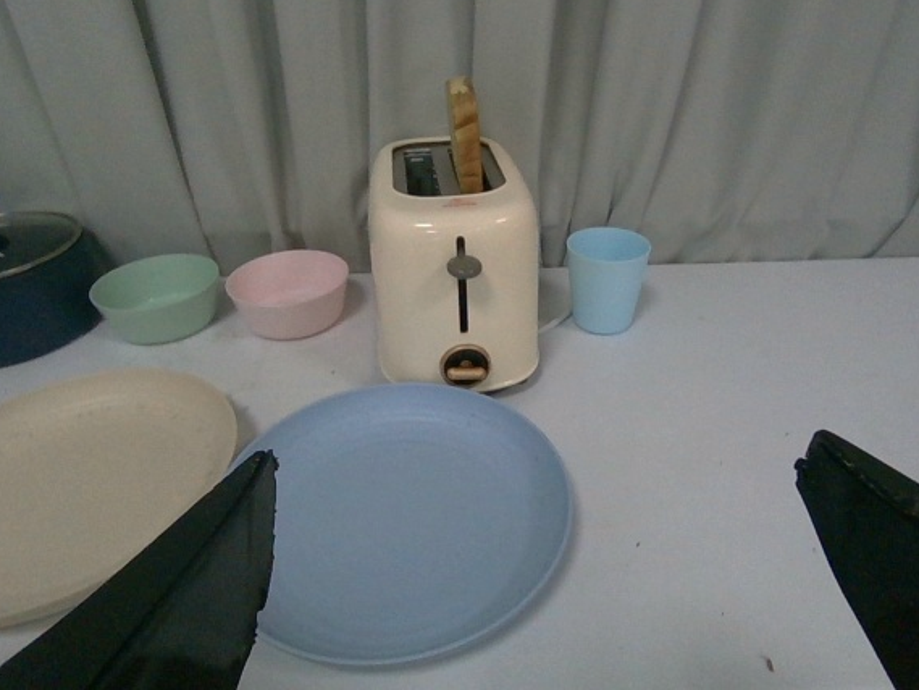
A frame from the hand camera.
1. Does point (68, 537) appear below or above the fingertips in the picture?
Point (68, 537) appears below the fingertips in the picture.
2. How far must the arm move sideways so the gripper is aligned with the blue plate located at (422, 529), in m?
It's 0.034 m to the left.
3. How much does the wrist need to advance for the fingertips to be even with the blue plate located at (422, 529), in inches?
8.3 in more.
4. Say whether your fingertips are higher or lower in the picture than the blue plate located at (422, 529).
The fingertips are higher in the picture.
